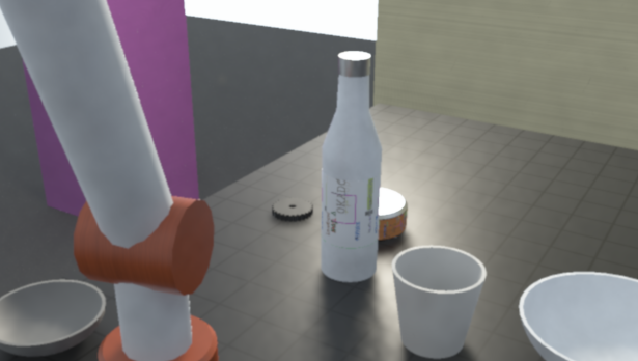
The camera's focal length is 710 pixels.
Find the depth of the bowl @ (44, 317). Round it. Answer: 0.67 m
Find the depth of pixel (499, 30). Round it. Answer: 1.15 m
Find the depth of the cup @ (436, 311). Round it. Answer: 0.59 m
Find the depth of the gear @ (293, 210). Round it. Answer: 0.87 m
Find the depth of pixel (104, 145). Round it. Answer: 0.45 m
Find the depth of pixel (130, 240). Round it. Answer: 0.50 m
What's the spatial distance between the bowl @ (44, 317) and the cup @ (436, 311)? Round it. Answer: 0.37 m
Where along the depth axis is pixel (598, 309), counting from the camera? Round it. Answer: 0.66 m
